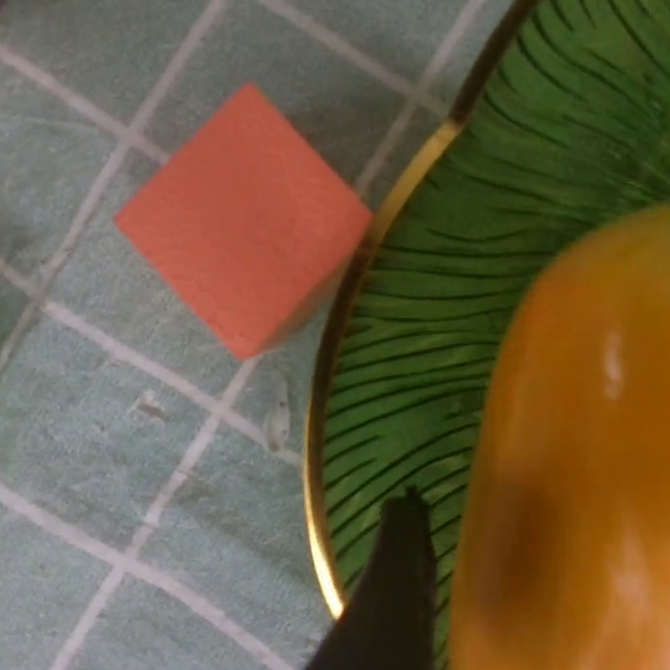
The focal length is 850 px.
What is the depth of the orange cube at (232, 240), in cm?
15.5
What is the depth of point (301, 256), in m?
0.15
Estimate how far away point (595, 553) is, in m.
0.12
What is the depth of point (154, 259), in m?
0.16
